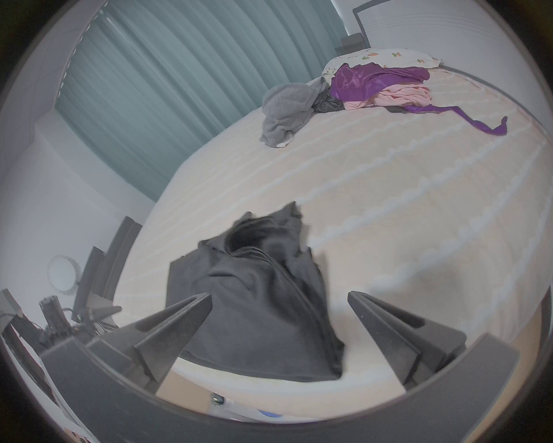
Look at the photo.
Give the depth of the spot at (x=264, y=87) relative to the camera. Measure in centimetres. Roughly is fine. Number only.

111

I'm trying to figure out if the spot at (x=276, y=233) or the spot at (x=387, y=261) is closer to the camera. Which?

spot at (x=387, y=261)

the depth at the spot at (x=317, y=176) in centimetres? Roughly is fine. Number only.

24

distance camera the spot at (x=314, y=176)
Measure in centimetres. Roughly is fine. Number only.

25

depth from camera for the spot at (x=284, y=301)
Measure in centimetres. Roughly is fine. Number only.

15

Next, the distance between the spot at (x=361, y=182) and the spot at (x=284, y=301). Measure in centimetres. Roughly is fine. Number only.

18

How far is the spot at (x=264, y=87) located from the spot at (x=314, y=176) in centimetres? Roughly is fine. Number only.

147

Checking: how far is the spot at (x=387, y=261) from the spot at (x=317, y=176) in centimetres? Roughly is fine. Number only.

17

